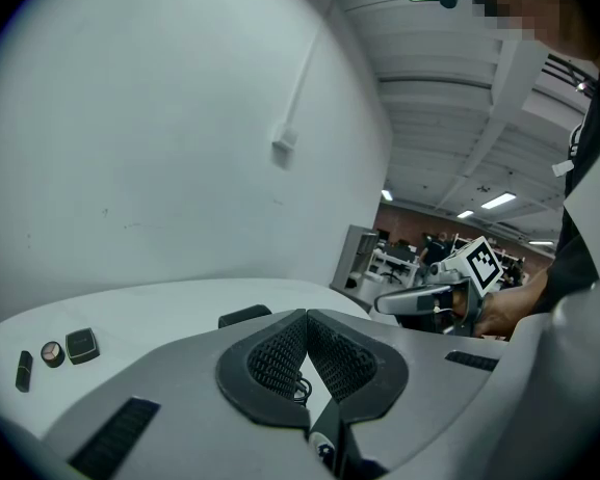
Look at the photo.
[request] Does pixel 318,88 or the black box-shaped hair dryer located at 244,314 sit farther from the camera?
[reply] Pixel 318,88
[request] Tell me the depth offset from pixel 313,188 to pixel 398,228. Use cm.
[reply] Approx. 441.5 cm
[request] Please tell me the depth of pixel 302,187 as seen from the camera. Use cm.
[reply] Approx. 77.0 cm
[request] What is the distance between pixel 398,228 and the black box-shaped hair dryer located at 244,314, measured point to point in cm?
[reply] Approx. 624.9 cm
[request] Quick one: depth of pixel 355,178 in cm?
[reply] Approx. 122.5 cm
[request] Determine whether pixel 170,181 or pixel 423,115 is closer to the camera.
[reply] Pixel 170,181
[request] If you stretched a string from pixel 302,187 straight to pixel 318,88, how long would it be in cm?
[reply] Approx. 54.4 cm
